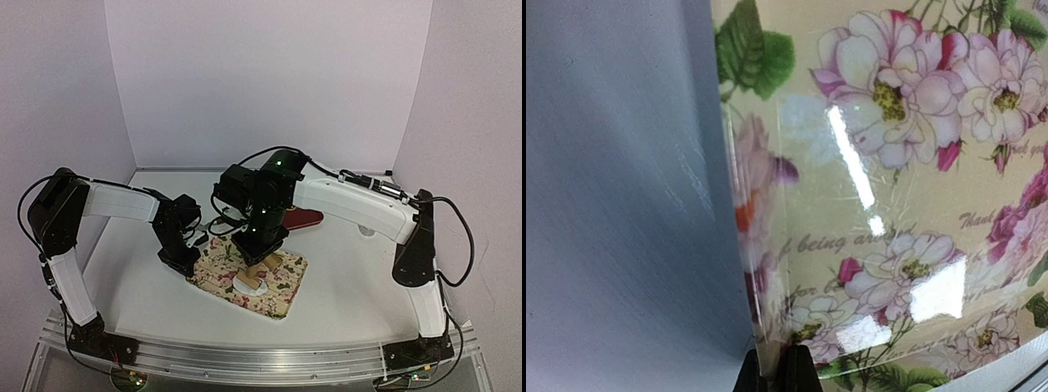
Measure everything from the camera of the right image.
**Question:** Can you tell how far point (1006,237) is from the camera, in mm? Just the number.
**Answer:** 94

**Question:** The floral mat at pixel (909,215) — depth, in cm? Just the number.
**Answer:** 8

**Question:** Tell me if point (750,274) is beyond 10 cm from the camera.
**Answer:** Nope.

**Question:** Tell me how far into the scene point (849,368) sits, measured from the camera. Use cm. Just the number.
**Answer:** 10

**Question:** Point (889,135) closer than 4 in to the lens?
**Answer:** Yep.

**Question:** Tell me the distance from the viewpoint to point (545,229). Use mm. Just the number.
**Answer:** 66

